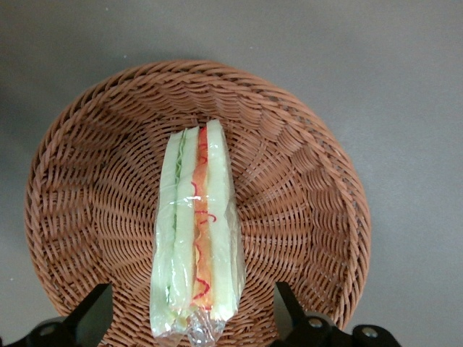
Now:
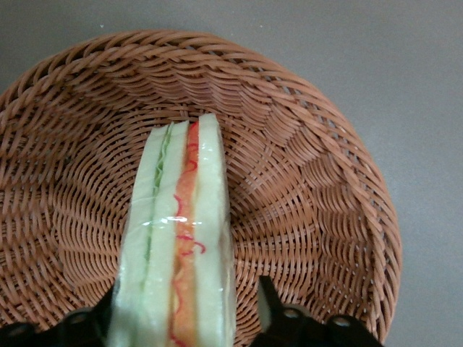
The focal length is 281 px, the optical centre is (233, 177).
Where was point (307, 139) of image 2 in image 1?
[291, 134]
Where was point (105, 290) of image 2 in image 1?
[138, 270]
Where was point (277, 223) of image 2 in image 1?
[274, 203]
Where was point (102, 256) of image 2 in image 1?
[134, 241]
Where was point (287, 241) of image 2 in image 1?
[284, 218]
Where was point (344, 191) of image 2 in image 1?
[323, 172]
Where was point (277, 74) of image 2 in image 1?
[263, 87]
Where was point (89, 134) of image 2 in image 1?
[119, 143]
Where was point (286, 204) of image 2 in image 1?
[281, 188]
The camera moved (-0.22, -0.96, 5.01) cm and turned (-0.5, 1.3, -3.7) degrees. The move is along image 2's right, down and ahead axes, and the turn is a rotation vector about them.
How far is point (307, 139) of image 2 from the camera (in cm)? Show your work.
In image 1: (291, 134)
Lens distortion: small
Corrected for the turn = (291, 134) rotated by (0.5, -1.3, 3.7) degrees = (287, 135)
Disparity in x = 287 - 307 = -20 px
Pixels from centre = 287 - 233 = 54 px
Depth = (focal length * move right - pixels from centre * move ahead) / disparity = (281 * (-0.22) - 54 * 5.01) / (-20) = (-61.82 - 270.54) / (-20) = -332.36 / (-20) = 16.6 cm
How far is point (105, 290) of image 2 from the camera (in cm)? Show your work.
In image 1: (138, 270)
Lens distortion: small
Corrected for the turn = (138, 270) rotated by (0.5, -1.3, 3.7) degrees = (125, 261)
Disparity in y = 261 - 290 = -29 px
Pixels from centre = 261 - 177 = 84 px
Depth = (focal length * move down - pixels from centre * move ahead) / disparity = (281 * (-0.96) - 84 * 5.01) / (-29) = (-269.76 - 420.84) / (-29) = -690.6 / (-29) = 23.8 cm
